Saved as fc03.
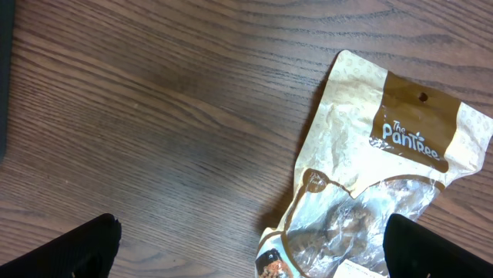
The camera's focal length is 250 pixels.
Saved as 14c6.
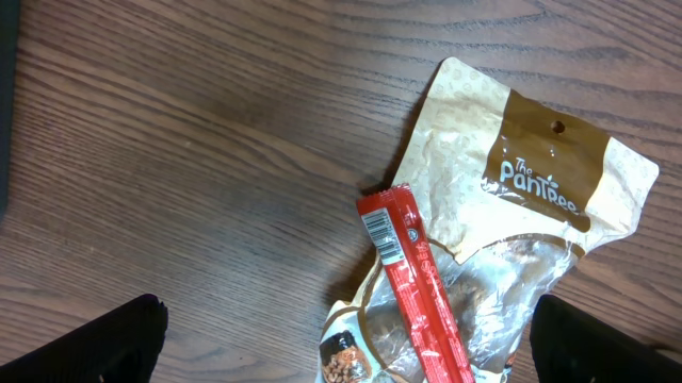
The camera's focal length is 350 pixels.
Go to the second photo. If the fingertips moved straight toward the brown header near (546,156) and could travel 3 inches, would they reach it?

nope

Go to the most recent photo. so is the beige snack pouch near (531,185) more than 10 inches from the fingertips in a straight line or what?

nope

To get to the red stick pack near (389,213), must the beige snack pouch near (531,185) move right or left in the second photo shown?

left

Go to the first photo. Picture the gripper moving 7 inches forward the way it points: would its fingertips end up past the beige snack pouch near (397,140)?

yep

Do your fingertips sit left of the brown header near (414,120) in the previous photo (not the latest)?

yep

